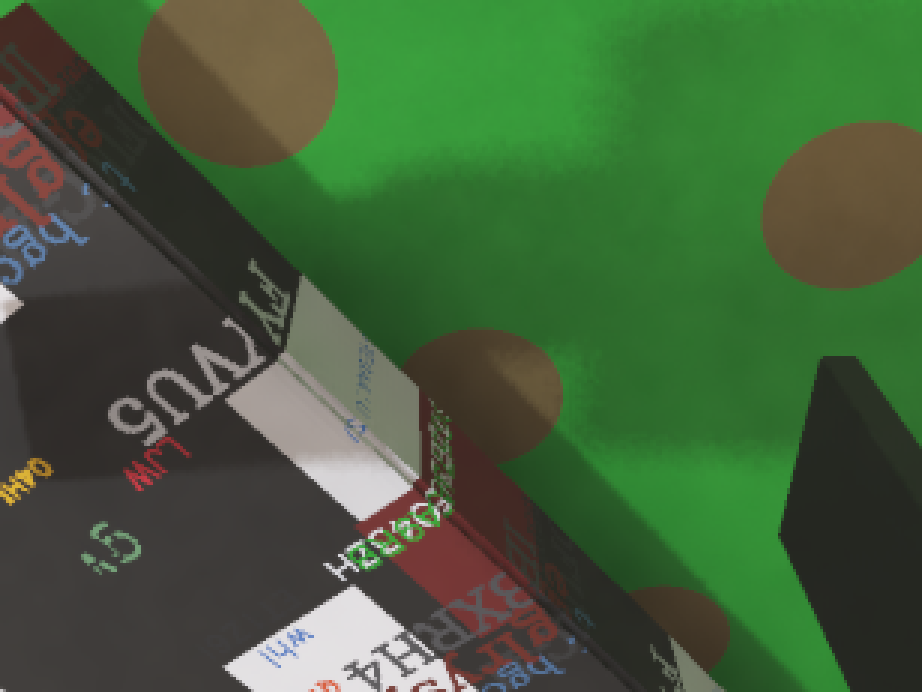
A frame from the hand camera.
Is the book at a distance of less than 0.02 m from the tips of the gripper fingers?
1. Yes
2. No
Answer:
2
